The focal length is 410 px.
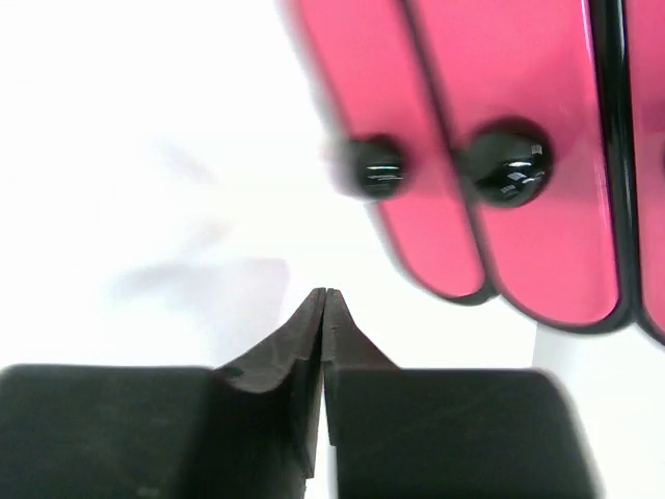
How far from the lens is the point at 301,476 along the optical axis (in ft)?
0.245

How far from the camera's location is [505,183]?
0.132 meters

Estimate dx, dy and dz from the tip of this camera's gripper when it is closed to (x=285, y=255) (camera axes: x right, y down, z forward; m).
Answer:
(-0.021, -0.015, 0.048)

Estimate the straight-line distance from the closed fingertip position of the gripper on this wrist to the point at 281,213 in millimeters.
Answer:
60

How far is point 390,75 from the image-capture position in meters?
0.160

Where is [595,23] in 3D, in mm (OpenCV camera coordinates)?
(67, -59, 107)

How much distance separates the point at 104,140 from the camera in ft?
0.463

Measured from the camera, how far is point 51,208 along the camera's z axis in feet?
0.437

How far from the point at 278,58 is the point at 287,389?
0.534 ft

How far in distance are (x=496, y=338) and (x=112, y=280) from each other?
30.5cm

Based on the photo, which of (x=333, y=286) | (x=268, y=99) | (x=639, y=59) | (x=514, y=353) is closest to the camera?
(x=639, y=59)

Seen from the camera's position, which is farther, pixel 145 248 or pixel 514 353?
pixel 514 353

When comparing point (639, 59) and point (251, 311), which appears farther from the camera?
point (251, 311)

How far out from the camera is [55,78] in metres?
0.130

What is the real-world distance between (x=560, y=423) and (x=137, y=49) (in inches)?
6.60

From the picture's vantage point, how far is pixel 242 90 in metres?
0.173

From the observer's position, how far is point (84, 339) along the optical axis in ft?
0.473

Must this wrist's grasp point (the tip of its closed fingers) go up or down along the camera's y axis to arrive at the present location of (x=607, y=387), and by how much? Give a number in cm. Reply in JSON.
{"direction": "down", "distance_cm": 11.7}

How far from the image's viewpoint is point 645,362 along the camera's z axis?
0.367 meters

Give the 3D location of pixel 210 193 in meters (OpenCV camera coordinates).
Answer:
(-0.054, -0.022, 0.169)

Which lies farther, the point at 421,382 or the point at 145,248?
the point at 145,248

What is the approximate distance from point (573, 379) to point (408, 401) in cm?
46.5

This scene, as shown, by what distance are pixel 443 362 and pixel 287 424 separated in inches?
10.59

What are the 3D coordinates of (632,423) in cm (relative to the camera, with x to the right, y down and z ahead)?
(26.9, 16.4, 37.3)

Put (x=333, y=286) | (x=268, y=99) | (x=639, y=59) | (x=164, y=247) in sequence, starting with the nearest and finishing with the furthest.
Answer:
(x=639, y=59) < (x=164, y=247) < (x=268, y=99) < (x=333, y=286)

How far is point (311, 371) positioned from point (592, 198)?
0.115m

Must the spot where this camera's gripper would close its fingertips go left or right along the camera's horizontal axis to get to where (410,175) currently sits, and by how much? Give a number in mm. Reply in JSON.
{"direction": "right", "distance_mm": 37}
